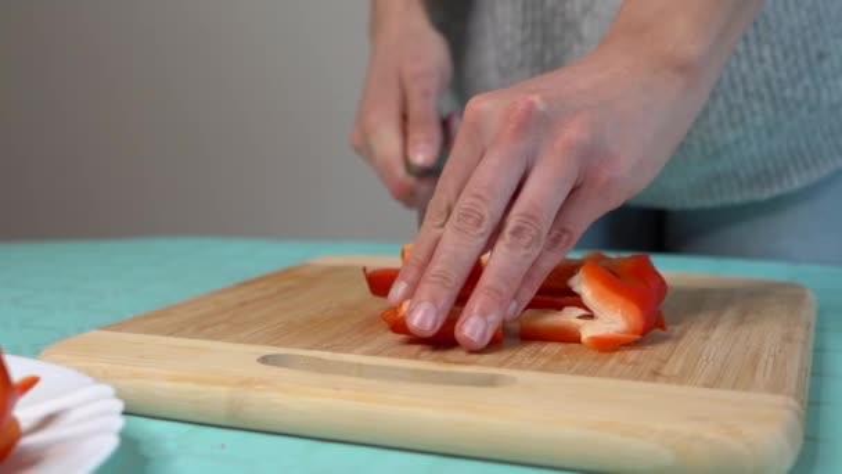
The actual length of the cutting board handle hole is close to 9.7 cm.
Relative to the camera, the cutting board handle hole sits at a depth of 57.3 cm.
